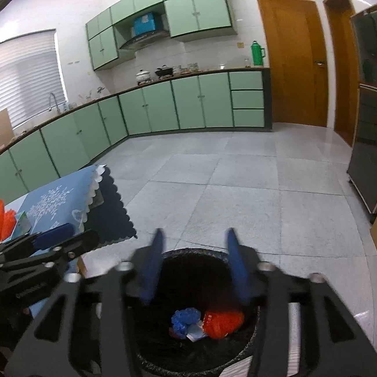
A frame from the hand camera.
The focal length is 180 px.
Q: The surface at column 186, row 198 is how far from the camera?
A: 111.2 centimeters or so.
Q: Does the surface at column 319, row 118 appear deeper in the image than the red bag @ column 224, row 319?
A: Yes
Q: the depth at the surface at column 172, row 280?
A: The camera is 45.0 centimeters from the surface at column 172, row 280.
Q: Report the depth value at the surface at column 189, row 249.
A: It's about 44.3 centimeters away.
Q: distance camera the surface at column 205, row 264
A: The camera is 42.7 centimeters from the surface at column 205, row 264.
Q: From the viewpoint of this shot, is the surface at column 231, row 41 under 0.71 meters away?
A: No
